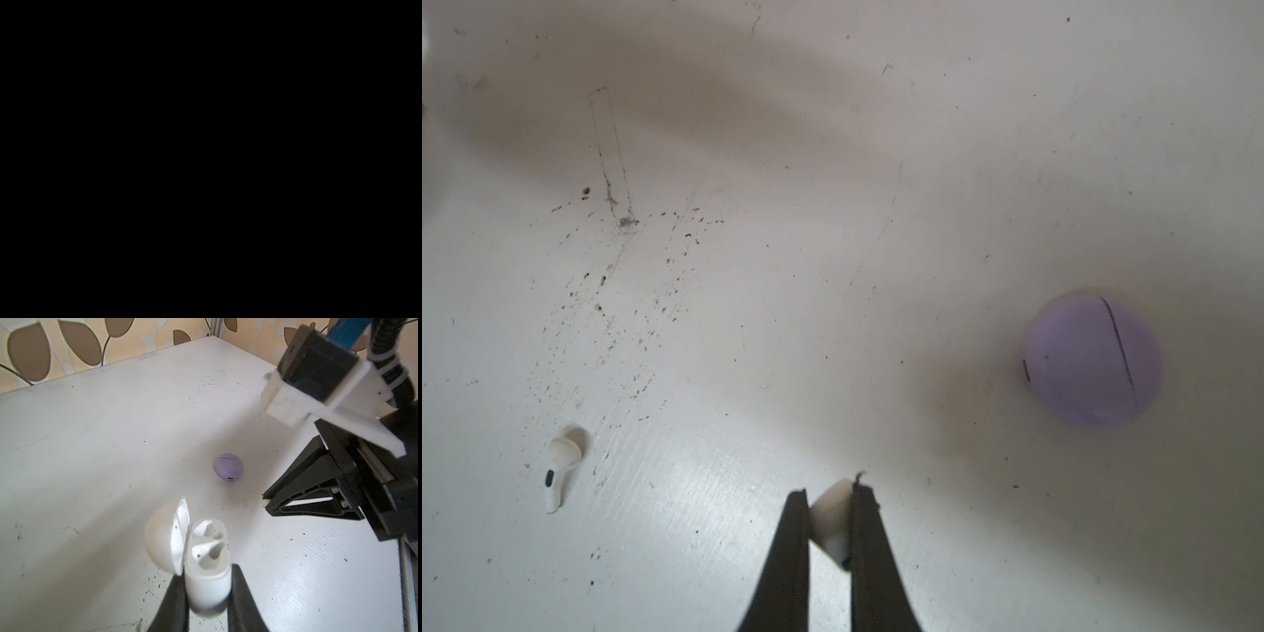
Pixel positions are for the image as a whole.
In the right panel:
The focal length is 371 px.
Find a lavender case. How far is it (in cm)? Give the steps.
Position in the image: (1092, 357)
Edge pixels: (1078, 422), (1105, 298)
Span in the image = √((1105 - 1078)² + (422 - 298)²) = 127 px
Physical span ≈ 4.8 cm
Distance = focal length · physical span / span in the image = 371 · 4.8 / 127 = 14.0 cm
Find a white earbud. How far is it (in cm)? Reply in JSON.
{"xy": [831, 521], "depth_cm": 8.9}
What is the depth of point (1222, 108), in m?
0.17
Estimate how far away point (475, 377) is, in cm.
19.9
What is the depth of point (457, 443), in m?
0.20
